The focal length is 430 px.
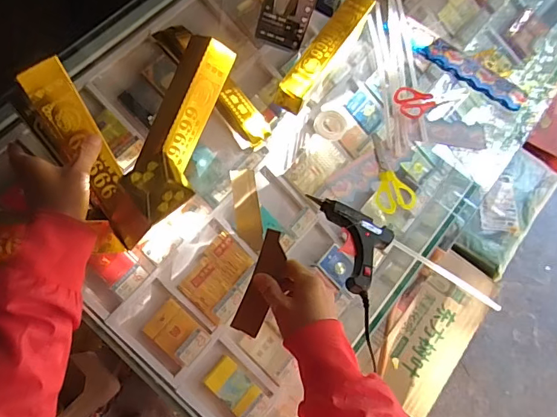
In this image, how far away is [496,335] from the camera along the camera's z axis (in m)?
1.45

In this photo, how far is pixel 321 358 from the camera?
400 millimetres

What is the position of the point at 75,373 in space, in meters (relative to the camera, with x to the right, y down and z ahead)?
(-0.404, 0.329, 0.797)

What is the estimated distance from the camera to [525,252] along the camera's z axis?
5.201 feet

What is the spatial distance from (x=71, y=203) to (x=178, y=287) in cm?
32.2

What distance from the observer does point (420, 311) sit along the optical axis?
817mm

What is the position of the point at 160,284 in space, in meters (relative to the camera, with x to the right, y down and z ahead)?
(-0.185, 0.118, 0.645)

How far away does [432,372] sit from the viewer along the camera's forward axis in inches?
30.50

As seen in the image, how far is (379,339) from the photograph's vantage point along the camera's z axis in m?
0.77

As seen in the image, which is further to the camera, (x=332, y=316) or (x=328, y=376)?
(x=332, y=316)

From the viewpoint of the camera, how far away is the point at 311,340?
41.0cm

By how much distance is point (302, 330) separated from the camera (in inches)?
16.47

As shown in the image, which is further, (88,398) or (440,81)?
(440,81)

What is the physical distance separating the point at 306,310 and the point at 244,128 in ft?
0.97

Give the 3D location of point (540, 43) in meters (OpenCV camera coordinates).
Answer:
(0.551, -0.354, 1.048)

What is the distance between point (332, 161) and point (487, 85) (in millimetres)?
259

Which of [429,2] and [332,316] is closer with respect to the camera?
[332,316]

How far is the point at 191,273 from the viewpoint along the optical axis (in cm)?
66.5

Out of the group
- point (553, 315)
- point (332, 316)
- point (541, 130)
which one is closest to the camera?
point (332, 316)

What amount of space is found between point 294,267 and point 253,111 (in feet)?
0.88

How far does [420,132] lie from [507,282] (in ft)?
3.57

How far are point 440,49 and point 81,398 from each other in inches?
35.40

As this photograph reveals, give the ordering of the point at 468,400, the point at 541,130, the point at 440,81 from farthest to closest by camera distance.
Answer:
the point at 468,400
the point at 541,130
the point at 440,81
